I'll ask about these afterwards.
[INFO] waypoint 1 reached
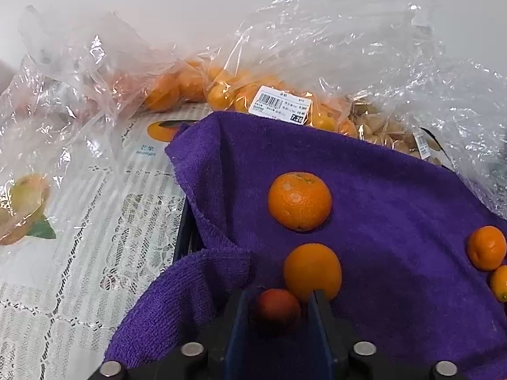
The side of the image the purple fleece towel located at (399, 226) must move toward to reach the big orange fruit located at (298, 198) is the left.
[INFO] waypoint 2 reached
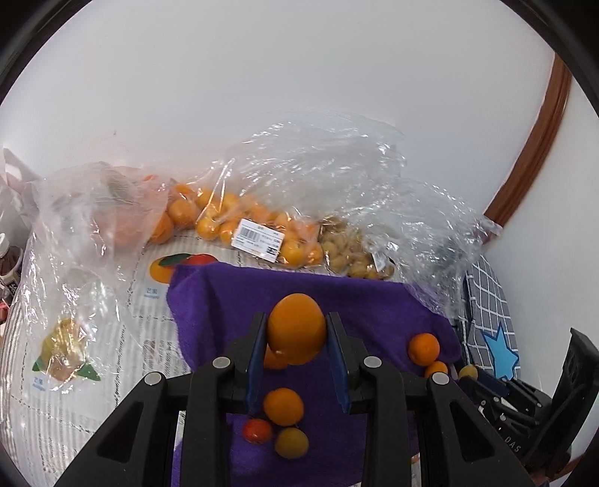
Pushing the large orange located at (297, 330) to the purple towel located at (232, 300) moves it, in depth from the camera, farther
